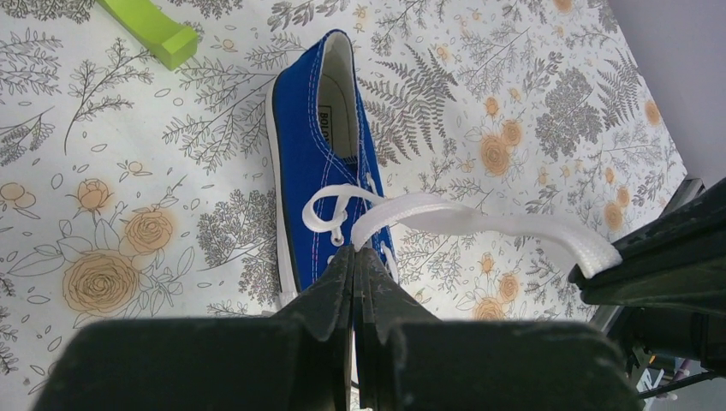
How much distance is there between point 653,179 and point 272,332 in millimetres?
684

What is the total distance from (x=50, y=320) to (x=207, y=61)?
0.651 ft

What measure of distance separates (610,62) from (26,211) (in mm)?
684

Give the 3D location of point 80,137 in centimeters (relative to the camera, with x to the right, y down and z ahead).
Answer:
(-18.2, -4.6, 23.3)

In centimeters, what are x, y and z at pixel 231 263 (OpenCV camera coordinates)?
(-9.6, 3.9, 26.4)

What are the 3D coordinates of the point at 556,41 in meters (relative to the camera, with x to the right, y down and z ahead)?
(0.252, -0.221, 0.481)

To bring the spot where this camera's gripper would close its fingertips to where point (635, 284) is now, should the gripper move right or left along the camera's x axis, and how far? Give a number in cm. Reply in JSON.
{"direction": "right", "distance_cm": 8.3}

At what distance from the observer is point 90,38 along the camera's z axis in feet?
0.794

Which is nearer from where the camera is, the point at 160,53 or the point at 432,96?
the point at 160,53

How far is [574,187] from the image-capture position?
0.458m

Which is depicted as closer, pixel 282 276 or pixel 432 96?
pixel 282 276

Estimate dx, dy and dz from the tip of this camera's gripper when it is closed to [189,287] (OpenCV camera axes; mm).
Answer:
(-117, 34, 101)

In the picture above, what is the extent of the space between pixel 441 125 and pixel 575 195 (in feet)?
0.709

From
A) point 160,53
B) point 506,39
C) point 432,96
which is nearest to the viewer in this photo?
point 160,53

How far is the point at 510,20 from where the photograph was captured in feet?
1.456

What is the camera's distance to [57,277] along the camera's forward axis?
218 millimetres

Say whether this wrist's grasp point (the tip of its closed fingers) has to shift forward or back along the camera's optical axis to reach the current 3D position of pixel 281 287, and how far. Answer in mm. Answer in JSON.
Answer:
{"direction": "forward", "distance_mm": 120}

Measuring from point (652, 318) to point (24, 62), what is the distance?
2.120 feet

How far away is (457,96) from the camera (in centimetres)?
38.7

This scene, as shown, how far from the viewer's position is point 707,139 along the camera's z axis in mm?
582

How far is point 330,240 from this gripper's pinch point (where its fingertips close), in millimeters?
100

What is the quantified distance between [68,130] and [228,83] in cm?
10.7

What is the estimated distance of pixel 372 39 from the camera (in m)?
0.347

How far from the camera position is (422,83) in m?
0.367

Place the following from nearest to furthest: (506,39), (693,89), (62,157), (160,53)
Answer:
(62,157), (160,53), (506,39), (693,89)

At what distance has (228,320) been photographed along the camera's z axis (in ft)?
0.111

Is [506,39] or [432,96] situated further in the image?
[506,39]
